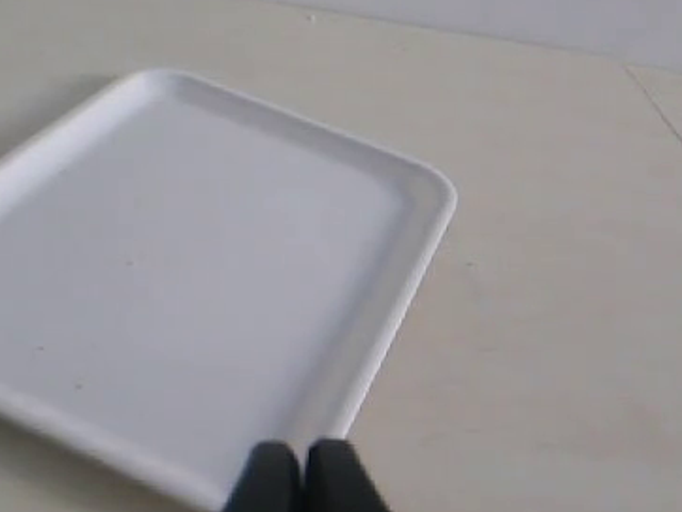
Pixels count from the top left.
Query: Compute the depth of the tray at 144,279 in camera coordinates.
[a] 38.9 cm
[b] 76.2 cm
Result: a
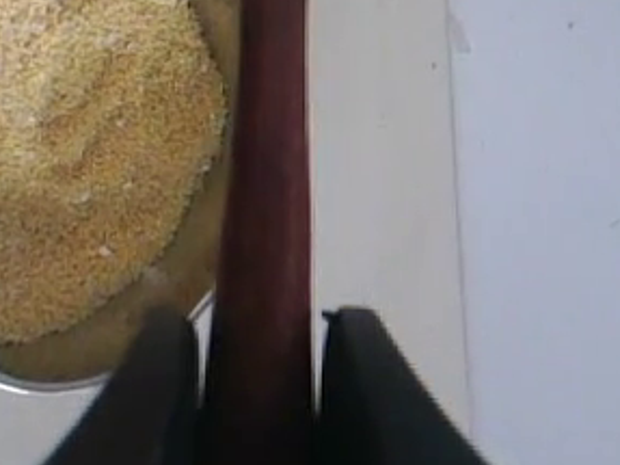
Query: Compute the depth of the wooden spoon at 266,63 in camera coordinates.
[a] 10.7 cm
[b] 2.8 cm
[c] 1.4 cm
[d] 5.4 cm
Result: a
